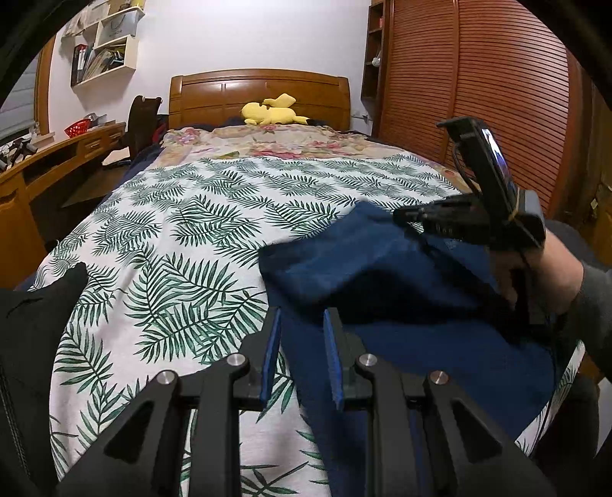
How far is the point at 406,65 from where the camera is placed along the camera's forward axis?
1086mm

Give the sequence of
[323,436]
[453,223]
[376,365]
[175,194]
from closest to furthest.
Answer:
1. [376,365]
2. [323,436]
3. [453,223]
4. [175,194]

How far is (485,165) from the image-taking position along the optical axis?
128mm

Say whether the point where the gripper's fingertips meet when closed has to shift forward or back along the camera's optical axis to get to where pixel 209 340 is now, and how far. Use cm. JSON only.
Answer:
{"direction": "forward", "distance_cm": 8.9}

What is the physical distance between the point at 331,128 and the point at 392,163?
88.0 centimetres

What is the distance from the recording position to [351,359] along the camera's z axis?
8.1 cm

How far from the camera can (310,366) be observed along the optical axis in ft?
0.606

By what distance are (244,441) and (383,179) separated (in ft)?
2.515

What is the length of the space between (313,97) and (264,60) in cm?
52.1

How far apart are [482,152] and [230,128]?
5.014ft

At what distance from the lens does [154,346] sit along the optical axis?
7.74 inches

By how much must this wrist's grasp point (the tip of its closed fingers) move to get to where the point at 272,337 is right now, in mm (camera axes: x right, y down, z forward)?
(-13, 1, -36)

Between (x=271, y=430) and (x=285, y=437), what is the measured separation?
1.3 centimetres

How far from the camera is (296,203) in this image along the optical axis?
0.508 meters

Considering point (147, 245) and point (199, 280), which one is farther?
point (147, 245)

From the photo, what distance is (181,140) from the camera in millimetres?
1149

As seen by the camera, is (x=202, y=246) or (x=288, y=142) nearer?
(x=202, y=246)

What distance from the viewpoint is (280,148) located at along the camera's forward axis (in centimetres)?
107.4

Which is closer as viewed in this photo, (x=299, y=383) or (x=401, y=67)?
(x=299, y=383)

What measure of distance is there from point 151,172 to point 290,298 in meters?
0.823

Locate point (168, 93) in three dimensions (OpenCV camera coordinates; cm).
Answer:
(-106.7, -125.5, 128.4)

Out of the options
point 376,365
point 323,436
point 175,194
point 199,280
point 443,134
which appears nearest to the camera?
point 376,365

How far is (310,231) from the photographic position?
419 mm

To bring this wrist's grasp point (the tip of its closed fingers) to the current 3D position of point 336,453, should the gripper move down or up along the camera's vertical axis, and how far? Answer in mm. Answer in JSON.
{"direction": "down", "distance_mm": 107}

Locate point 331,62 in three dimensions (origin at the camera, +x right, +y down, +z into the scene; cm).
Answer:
(23.1, -164.1, 150.6)

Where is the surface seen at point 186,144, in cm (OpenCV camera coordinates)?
(-68.0, -63.5, 112.9)

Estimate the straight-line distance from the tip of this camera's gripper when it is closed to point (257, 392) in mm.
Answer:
67
